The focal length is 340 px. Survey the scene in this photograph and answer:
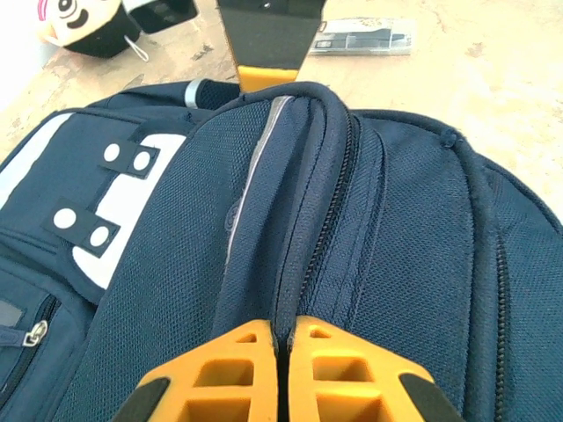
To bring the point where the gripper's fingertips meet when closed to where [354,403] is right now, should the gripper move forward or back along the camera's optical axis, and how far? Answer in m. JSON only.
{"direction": "back", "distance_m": 0.035}

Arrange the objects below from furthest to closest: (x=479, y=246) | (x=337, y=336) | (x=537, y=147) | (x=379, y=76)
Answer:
(x=379, y=76), (x=537, y=147), (x=479, y=246), (x=337, y=336)

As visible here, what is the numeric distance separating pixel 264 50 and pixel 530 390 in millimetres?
192

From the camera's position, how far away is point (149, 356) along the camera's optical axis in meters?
0.13

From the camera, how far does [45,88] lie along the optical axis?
47.5 centimetres

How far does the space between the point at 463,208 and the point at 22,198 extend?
300 millimetres

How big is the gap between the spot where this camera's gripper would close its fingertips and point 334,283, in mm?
20

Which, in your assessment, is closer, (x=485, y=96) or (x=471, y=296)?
(x=471, y=296)

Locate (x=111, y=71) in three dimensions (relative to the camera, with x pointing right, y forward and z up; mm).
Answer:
(-225, 459, 185)

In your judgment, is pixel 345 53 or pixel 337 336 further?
pixel 345 53

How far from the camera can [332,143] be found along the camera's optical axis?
0.10 m

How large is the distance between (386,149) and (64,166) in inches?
10.05

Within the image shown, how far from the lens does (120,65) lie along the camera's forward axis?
461 mm

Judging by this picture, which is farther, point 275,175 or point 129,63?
point 129,63

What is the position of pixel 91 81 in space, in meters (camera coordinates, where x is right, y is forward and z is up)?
(-0.251, 0.458, 0.172)

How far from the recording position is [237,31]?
19.7 cm

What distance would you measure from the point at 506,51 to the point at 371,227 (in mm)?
327

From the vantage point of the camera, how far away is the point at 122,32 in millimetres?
449

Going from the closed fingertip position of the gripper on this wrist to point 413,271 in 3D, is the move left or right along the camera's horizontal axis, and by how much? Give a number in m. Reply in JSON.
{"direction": "right", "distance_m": 0.038}

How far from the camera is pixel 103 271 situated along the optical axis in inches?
8.47

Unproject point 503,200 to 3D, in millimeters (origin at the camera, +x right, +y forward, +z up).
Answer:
(77, 116, 3)

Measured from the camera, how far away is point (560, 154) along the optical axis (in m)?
0.26

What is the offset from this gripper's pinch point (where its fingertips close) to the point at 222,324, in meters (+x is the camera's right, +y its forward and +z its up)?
(-0.018, 0.009, -0.001)

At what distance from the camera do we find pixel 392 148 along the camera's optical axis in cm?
12.3

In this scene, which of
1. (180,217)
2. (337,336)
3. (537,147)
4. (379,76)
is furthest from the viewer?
(379,76)

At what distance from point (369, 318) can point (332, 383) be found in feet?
0.12

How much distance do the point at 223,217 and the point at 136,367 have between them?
67 mm
